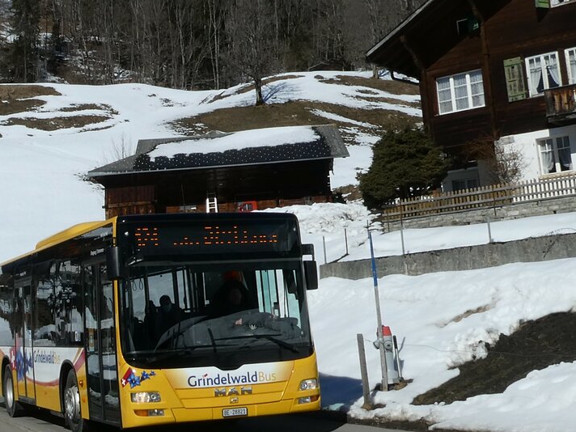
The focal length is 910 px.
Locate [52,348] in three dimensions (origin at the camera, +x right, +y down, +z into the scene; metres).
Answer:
(-3.82, 2.14, 14.84)

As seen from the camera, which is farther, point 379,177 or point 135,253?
point 379,177

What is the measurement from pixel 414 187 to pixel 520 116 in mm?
5515

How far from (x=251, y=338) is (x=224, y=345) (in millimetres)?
388

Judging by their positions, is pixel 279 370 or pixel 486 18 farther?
pixel 486 18

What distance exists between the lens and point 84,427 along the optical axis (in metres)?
13.7

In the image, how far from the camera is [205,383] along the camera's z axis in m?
11.6

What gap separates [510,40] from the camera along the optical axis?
120 ft

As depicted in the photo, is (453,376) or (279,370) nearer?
(279,370)

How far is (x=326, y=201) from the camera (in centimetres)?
5679

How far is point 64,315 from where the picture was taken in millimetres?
14084

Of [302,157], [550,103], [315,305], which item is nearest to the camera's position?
[315,305]

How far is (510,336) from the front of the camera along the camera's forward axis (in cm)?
1485

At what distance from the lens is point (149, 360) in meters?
11.5

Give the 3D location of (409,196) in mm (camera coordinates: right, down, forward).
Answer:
(4702, -766, 34893)

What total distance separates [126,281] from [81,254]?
173 cm

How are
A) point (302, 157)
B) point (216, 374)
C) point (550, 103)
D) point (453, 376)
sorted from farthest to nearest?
point (302, 157)
point (550, 103)
point (453, 376)
point (216, 374)

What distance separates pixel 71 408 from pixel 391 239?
53.0ft

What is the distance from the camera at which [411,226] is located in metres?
30.2

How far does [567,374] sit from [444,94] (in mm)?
27544

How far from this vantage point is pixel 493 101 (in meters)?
36.9

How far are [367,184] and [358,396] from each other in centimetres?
2056

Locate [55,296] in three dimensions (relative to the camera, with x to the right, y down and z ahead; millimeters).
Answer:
(-3736, 1290, 14688)
